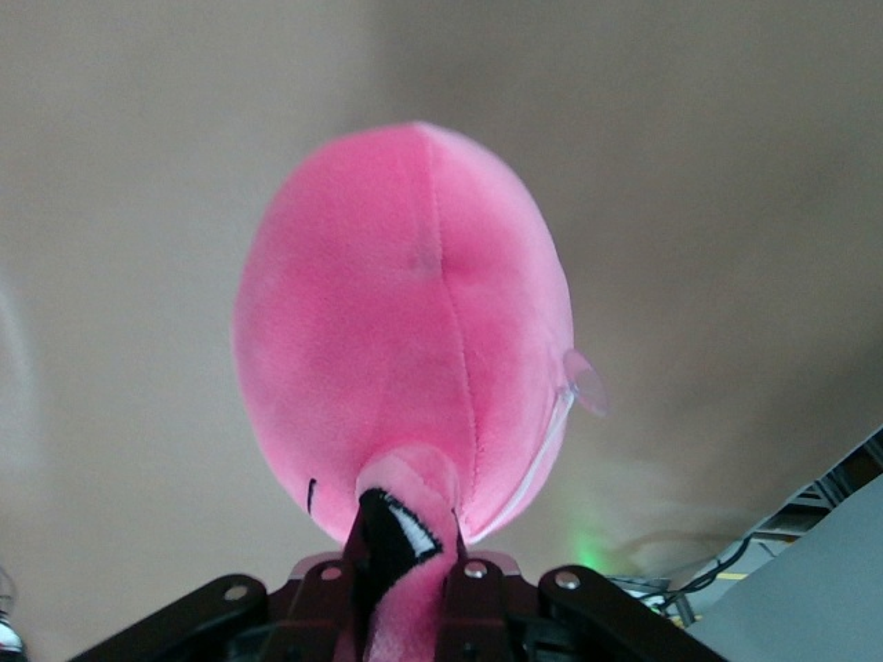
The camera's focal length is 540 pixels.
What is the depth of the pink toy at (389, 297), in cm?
15.7
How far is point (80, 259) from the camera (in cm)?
47.3
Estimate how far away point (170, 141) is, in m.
0.41
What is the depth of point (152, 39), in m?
0.37
